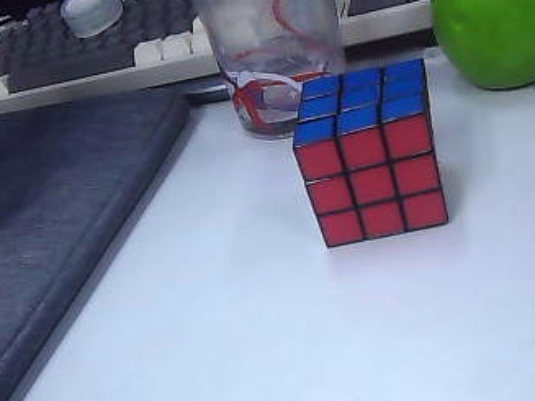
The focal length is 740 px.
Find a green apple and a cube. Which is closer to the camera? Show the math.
Green apple: pixel (511, 0), depth ~ 37.8 cm
Cube: pixel (365, 151), depth ~ 32.2 cm
Compare the depths: 32.2 < 37.8
Closer to the camera: cube
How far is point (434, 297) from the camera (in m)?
0.31
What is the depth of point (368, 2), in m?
0.48
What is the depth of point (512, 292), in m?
0.30
